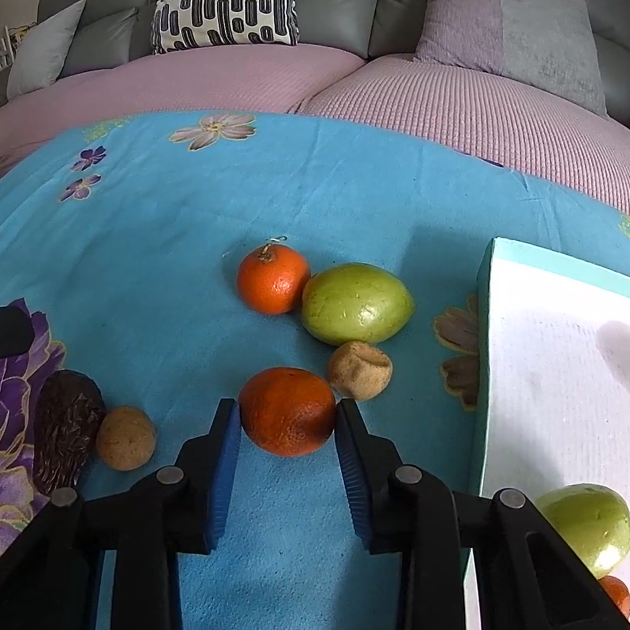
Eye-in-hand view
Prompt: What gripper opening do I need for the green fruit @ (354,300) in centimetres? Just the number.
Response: 3.3

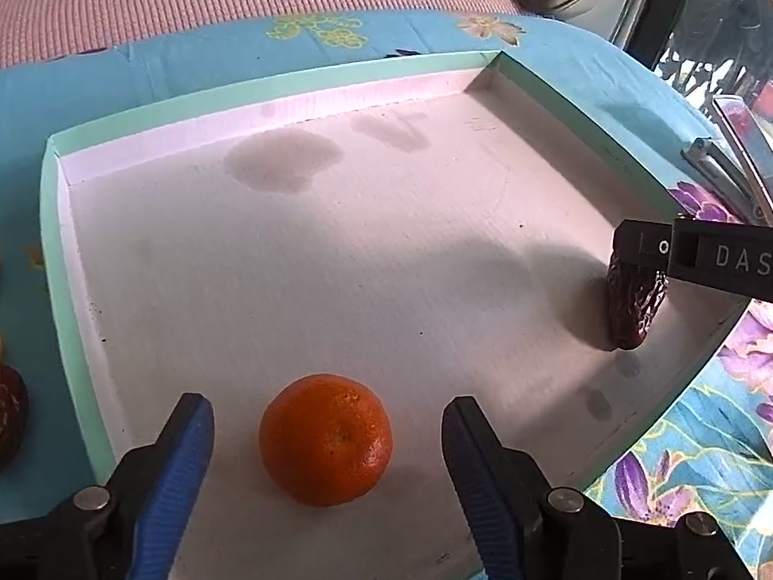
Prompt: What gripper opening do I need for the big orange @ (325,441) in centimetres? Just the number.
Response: 3.7

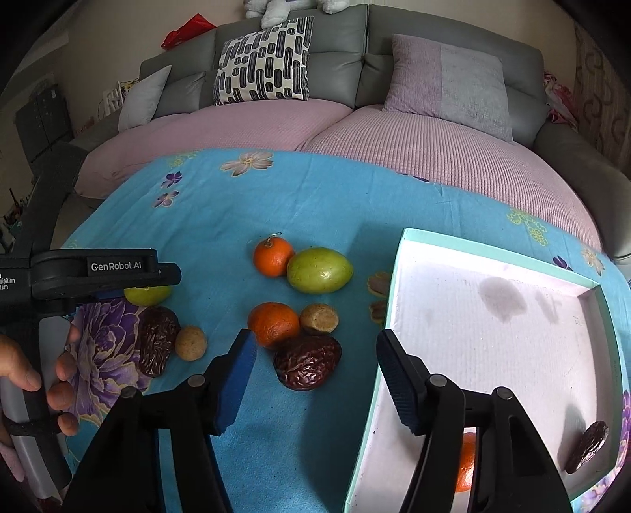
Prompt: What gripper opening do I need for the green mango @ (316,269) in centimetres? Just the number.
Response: 3.5

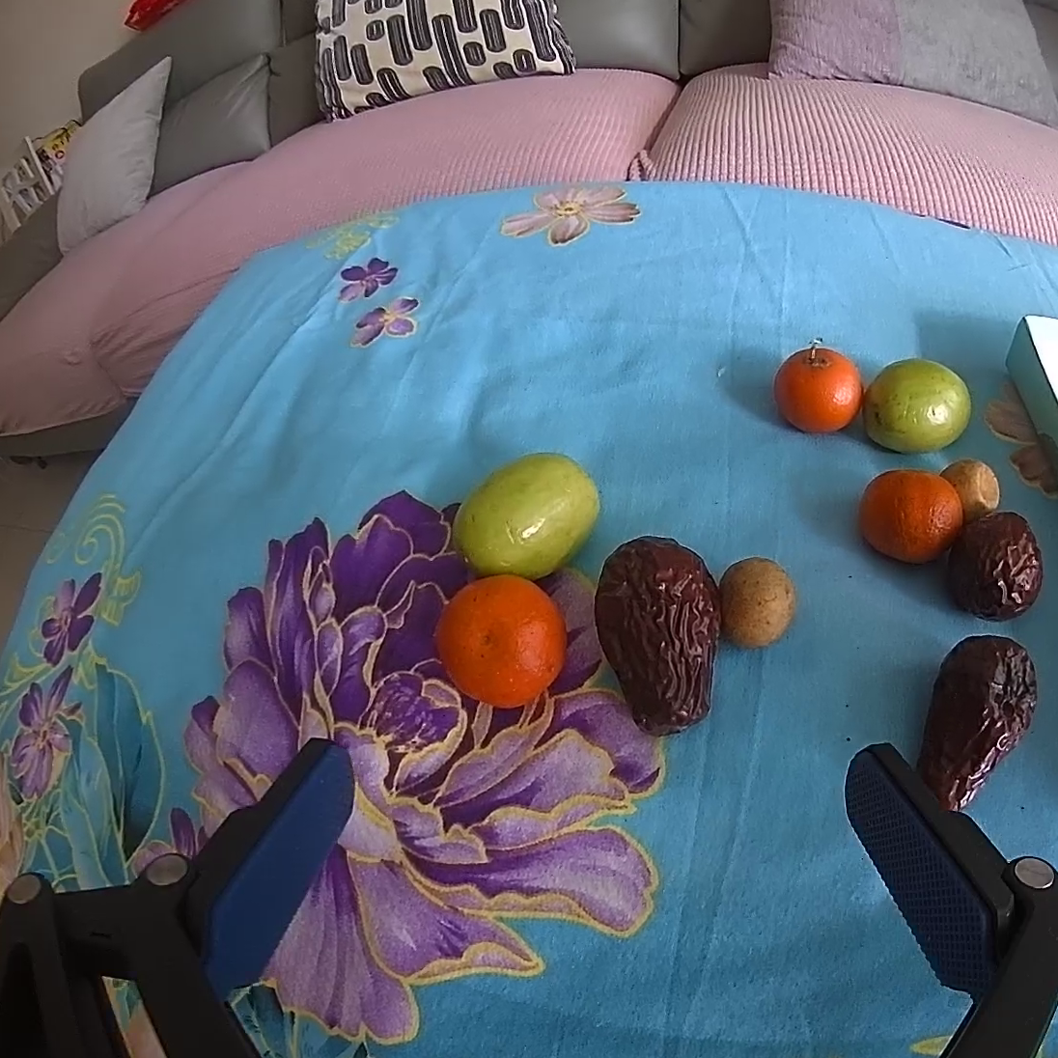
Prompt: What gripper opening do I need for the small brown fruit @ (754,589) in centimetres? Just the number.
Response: 2.1

